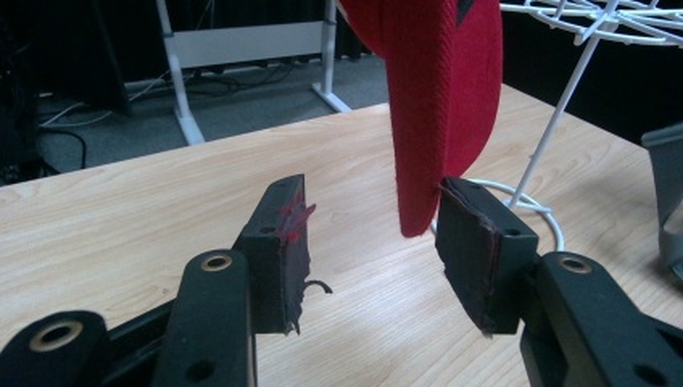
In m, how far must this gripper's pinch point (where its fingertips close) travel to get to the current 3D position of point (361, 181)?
0.290

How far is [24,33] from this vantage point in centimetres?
136.8

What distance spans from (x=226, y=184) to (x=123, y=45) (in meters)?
1.778

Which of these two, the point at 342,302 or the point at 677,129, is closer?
the point at 342,302

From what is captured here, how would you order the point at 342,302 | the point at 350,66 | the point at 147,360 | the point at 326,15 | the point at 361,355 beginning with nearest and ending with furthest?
the point at 147,360
the point at 361,355
the point at 342,302
the point at 326,15
the point at 350,66

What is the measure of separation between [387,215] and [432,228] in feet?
0.153

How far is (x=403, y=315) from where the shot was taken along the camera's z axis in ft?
0.890

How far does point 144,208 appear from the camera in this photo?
33.8 cm

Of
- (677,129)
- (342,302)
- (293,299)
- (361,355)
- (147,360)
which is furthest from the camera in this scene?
(677,129)

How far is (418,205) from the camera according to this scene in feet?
0.362

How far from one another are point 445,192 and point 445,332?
202 millimetres

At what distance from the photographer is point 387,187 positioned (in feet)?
1.300

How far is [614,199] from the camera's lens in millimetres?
414

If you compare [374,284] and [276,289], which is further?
[374,284]

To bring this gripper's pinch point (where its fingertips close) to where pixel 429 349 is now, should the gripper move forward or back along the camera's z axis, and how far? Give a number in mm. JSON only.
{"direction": "forward", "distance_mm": 139}

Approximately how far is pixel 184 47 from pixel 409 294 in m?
1.514

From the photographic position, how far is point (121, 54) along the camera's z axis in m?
1.721

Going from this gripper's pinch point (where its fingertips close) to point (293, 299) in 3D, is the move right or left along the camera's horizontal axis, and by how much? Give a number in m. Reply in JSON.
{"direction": "left", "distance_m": 0.022}

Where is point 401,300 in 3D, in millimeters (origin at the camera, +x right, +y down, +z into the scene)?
(50, 87, 282)

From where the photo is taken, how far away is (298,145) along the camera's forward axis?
1.472 feet

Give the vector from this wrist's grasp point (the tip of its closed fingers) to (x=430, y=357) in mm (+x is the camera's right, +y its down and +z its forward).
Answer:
(54, 110, 135)

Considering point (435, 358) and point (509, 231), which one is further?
point (435, 358)

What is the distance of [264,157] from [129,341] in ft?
1.212

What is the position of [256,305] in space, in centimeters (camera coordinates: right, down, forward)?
(-1.9, 2.5, 7.8)

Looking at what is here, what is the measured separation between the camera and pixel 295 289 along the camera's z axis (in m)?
0.087

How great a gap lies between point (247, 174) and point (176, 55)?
1306 millimetres

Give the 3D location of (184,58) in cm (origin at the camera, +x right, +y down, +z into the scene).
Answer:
(-65.8, -56.7, 146.8)
